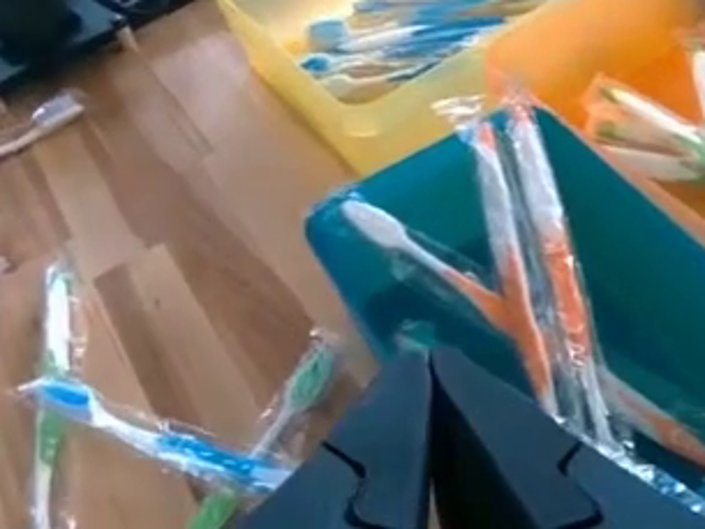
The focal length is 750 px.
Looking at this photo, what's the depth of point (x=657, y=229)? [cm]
Looks like 29.7 centimeters.

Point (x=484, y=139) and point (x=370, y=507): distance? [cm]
Around 27.6 centimeters.

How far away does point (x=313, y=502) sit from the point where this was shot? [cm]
Its depth is about 6.3 centimeters.

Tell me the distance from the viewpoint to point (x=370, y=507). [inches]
2.5 inches, roughly.

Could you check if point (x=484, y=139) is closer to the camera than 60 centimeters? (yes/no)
yes

